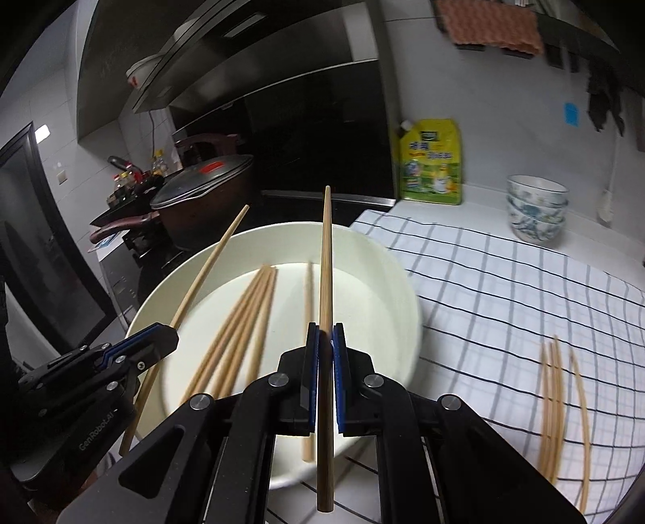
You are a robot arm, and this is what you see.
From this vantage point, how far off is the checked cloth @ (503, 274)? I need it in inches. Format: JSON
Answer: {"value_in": 10.7}
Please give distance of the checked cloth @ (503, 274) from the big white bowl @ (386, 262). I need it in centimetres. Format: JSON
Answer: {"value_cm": 19.1}
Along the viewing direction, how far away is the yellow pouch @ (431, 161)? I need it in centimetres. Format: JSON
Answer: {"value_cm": 42.4}
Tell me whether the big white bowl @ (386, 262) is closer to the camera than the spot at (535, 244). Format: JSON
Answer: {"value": true}
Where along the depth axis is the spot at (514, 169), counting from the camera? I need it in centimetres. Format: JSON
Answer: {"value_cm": 34.2}
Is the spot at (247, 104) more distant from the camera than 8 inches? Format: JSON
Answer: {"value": true}
